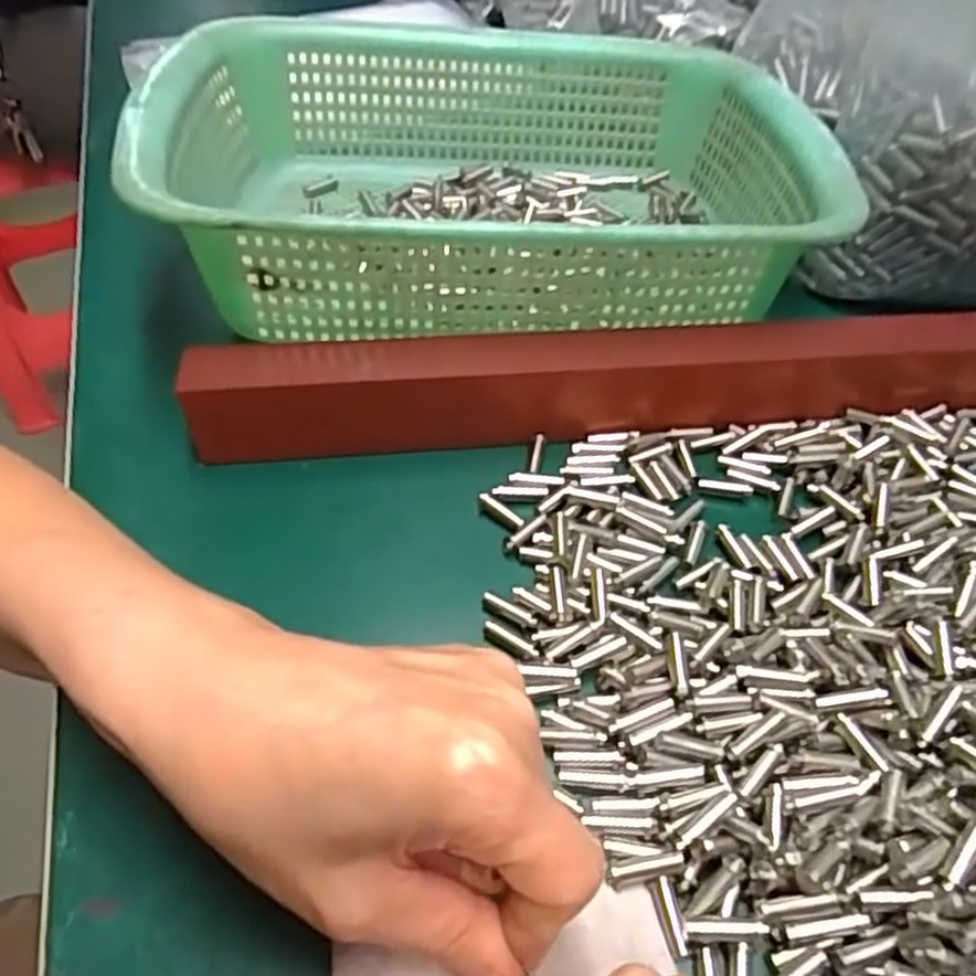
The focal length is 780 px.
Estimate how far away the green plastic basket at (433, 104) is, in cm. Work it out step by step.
Opposite edges: (113, 184), (861, 184)
True size ~ 35.8 cm
Size in pixels = 861 - 113 = 748 px
Depth = focal length * true size / size in pixels = 780 * 35.8 / 748 = 37.3 cm
